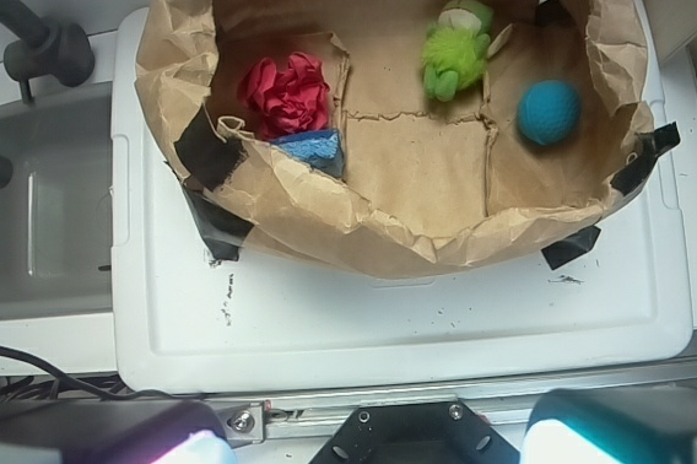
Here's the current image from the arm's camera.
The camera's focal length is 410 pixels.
Q1. i wonder if the round teal-blue ball is wider than 0.02 m
A) Yes
B) No
A1. A

Q2. How far is it from the round teal-blue ball at pixel x=549, y=107 over to the blue sponge at pixel x=317, y=149?
A) 0.076 m
B) 0.152 m
C) 0.038 m
A2. B

